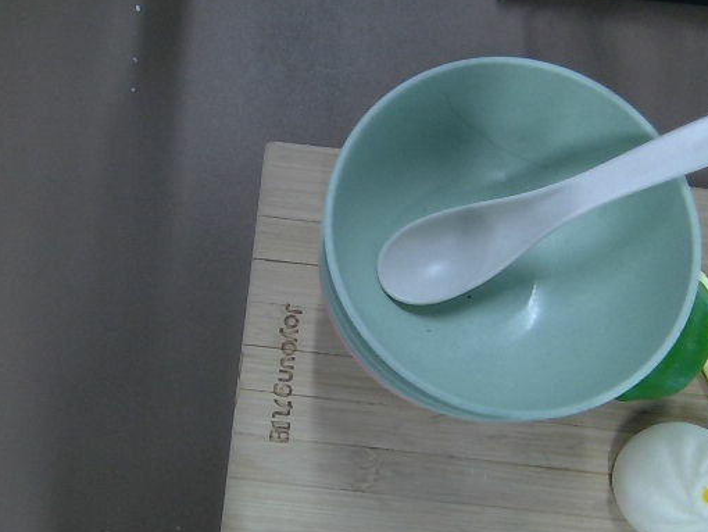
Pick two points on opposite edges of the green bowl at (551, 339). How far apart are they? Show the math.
Actual span: about 13.3 cm
Opposite edges: (511, 59), (511, 418)
Span in the image = 418 - 59 = 359 px
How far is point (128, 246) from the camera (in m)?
0.35
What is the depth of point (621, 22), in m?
0.36
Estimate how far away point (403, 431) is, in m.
0.33
